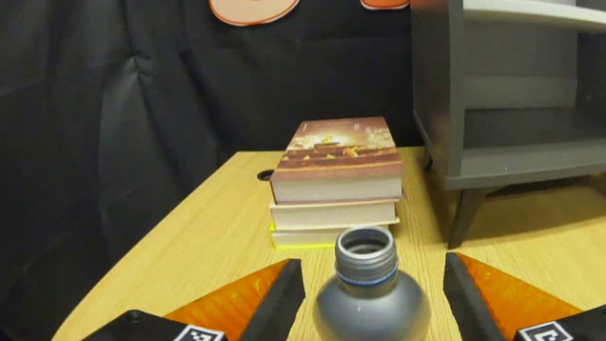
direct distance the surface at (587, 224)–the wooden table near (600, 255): 82 mm
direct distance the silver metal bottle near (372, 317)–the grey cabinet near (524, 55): 586 mm
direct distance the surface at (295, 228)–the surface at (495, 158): 273 mm
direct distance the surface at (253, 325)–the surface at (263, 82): 772 mm
